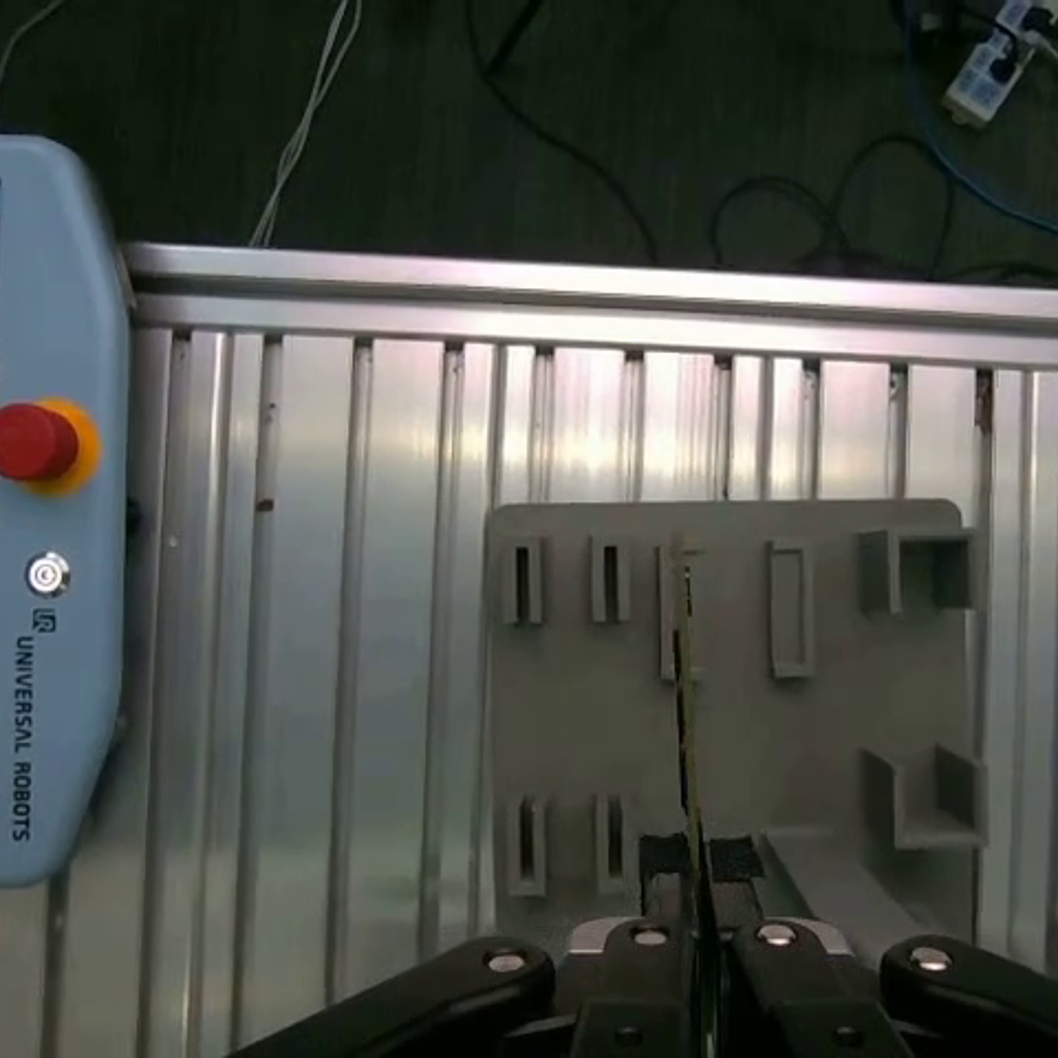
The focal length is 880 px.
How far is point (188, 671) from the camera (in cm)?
37.6
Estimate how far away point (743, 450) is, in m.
0.39
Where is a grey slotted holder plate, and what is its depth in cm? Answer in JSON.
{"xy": [823, 726], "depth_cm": 37.9}
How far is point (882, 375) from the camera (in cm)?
39.3
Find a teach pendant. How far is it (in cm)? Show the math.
Location: (5, 505)
Edges: (34, 137), (34, 882)
Size in pixels = 882 - 137 = 745 px
True size ~ 29.2 cm
Depth = focal length * true size / size in pixels = 880 * 29.2 / 745 = 34.5 cm
